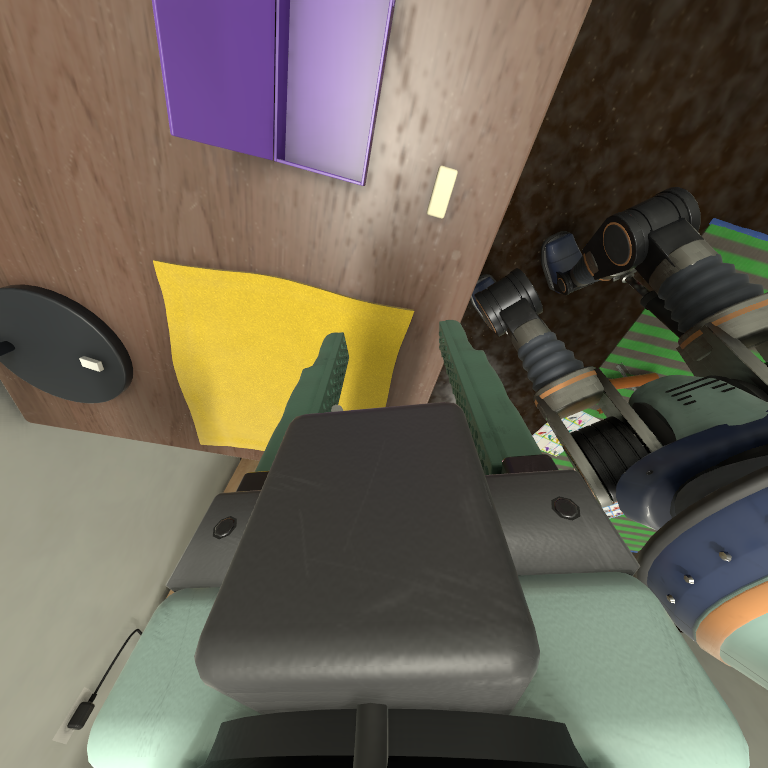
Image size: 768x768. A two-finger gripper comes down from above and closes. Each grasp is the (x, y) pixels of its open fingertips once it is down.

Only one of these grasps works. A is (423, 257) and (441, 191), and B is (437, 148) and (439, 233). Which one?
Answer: B

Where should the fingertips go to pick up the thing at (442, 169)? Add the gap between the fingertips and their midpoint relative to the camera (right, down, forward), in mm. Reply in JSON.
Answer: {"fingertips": [[418, 187], [461, 198]], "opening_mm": 39, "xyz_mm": [49, -165, 252]}

